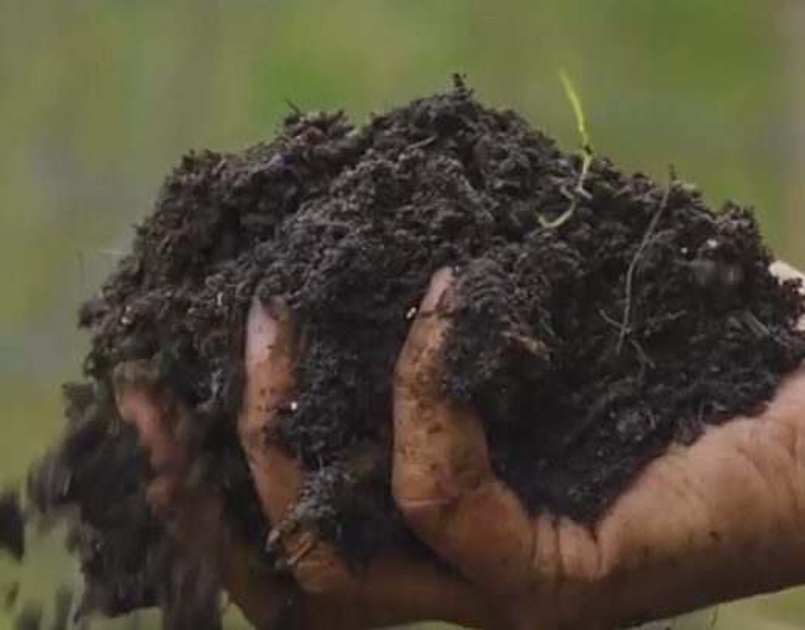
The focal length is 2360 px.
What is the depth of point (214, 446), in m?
0.432
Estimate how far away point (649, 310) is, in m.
0.433
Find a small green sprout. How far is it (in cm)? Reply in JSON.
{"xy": [584, 152], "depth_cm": 45.8}
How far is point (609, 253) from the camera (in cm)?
43.7
